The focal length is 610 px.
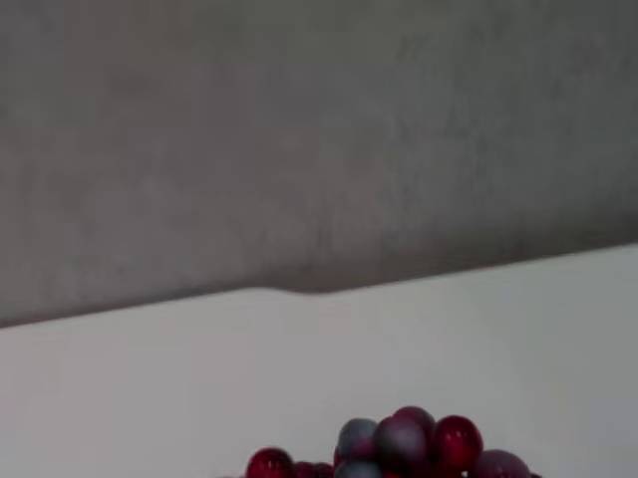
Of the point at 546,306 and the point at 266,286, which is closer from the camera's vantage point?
the point at 546,306

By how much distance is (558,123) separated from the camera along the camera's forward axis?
45.1 cm

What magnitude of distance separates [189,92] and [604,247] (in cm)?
35.9

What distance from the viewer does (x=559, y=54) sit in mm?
426

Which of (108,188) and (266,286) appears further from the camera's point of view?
(266,286)

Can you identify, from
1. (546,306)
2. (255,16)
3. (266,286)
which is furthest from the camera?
(266,286)

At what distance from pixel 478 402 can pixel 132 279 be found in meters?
0.255

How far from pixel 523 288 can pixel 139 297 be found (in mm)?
282

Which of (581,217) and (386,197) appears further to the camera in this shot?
(581,217)

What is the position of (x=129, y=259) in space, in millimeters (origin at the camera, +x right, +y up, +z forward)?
(-132, -13, 438)

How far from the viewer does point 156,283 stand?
45.1cm

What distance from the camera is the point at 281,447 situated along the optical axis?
12.76 inches

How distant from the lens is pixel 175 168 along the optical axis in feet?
1.355

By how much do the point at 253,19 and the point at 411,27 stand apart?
10.3 centimetres

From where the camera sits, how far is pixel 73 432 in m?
0.346

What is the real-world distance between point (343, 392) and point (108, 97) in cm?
23.3

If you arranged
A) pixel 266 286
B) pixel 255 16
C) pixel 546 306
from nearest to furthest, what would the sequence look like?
pixel 255 16 < pixel 546 306 < pixel 266 286

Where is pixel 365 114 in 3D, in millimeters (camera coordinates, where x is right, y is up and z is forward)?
(37, 89, 420)

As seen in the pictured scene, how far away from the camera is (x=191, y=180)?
41.9 centimetres

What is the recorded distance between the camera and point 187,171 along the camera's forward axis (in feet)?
1.363

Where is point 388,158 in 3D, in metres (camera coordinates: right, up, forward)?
(0.055, 0.060, 0.439)

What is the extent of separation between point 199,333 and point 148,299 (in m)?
0.064

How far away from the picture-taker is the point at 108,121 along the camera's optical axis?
391 mm
